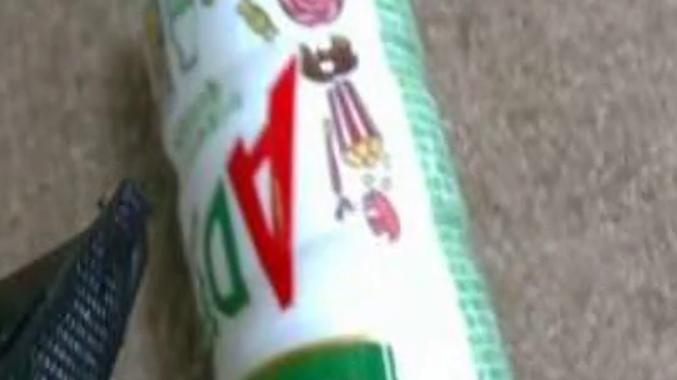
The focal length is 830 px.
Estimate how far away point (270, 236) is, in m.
0.14
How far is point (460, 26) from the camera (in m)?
0.25
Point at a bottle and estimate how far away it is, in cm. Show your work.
Pixel: (338, 280)
Endpoints: (205, 339), (484, 285)
Size in the image = √((484 - 205)² + (339 - 285)²) = 284 px
True size ≈ 5.2 cm
Depth = focal length · true size / size in the image = 830 · 5.2 / 284 = 15.2 cm
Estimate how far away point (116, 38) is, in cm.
19.3
